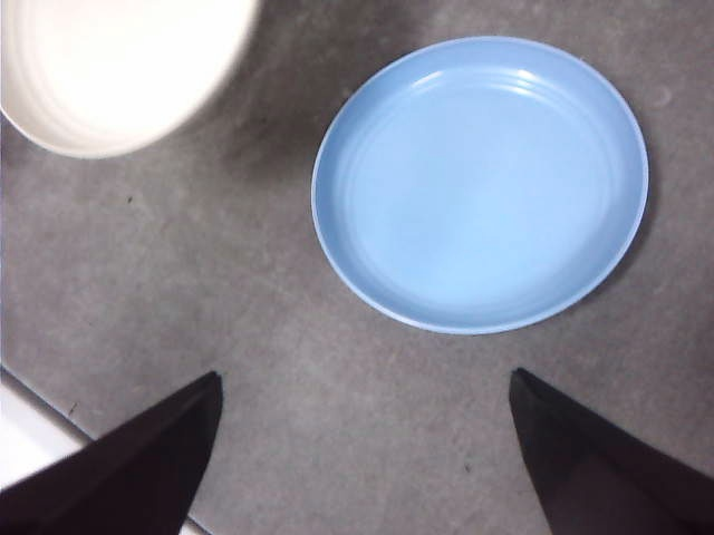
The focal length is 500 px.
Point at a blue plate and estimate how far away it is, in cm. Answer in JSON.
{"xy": [482, 184], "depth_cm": 32.4}
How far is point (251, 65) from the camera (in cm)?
40.7
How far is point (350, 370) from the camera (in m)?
0.310
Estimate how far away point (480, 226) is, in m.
0.316
